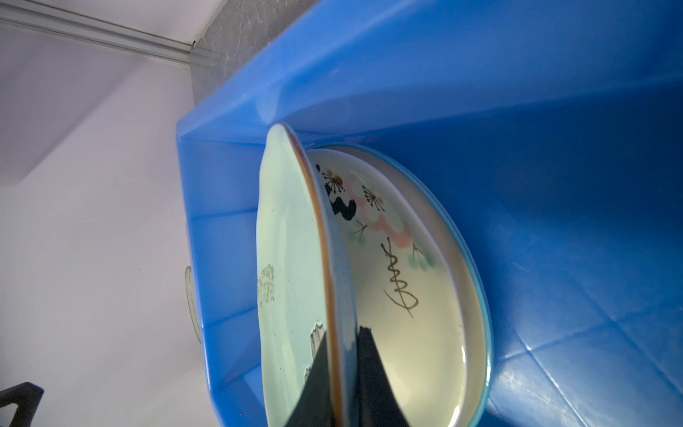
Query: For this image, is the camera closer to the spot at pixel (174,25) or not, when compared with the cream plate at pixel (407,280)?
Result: no
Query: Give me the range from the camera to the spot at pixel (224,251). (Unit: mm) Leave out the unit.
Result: 226
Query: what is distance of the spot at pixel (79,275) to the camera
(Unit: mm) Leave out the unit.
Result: 469
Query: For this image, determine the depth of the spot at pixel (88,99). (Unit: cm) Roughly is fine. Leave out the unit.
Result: 45
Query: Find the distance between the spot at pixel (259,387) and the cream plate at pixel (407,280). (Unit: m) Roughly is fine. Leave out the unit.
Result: 0.21
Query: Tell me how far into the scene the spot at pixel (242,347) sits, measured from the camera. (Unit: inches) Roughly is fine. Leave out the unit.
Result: 10
